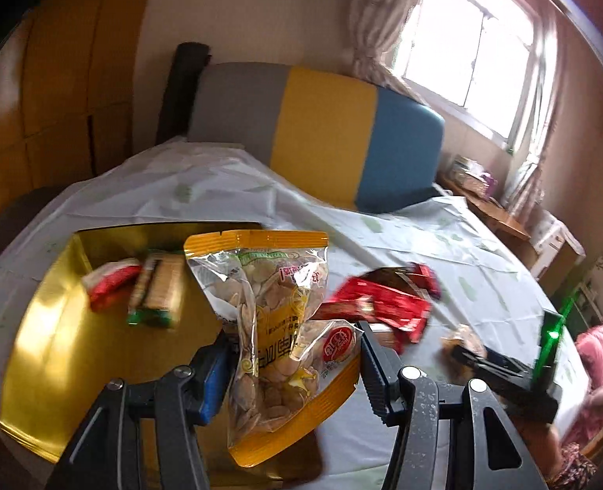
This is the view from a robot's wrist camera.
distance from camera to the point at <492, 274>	0.453 metres.
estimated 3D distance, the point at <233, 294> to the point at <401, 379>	0.071 metres.
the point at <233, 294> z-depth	0.092 metres.
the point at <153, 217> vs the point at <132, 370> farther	The point at <153, 217>.
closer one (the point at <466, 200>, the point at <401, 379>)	The point at <401, 379>.
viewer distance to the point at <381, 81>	0.831 metres.
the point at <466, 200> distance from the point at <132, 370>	1.276 metres.
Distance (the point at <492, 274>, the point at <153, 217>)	0.735 metres.
